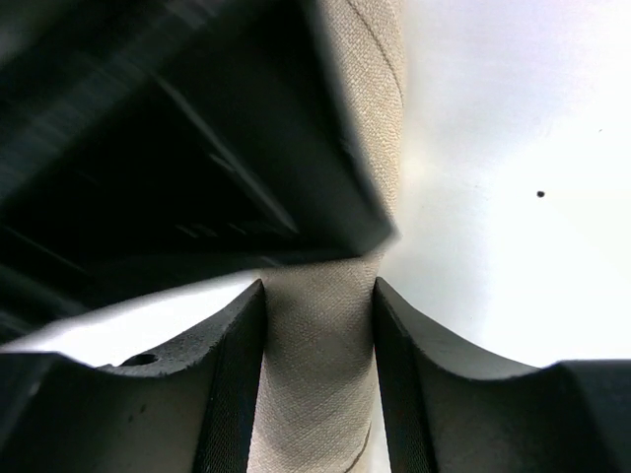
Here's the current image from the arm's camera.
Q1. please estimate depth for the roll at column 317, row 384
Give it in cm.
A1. roughly 13.2cm

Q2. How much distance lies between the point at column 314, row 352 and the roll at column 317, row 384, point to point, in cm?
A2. roughly 1.3cm

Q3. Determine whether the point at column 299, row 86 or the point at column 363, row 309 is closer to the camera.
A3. the point at column 299, row 86

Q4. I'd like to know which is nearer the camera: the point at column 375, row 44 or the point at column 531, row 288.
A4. the point at column 375, row 44

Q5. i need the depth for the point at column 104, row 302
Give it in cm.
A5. roughly 6.9cm

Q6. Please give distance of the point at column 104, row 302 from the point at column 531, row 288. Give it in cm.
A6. roughly 12.7cm

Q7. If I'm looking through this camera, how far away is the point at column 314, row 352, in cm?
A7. roughly 12.9cm

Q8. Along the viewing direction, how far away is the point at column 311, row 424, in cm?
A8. roughly 13.6cm

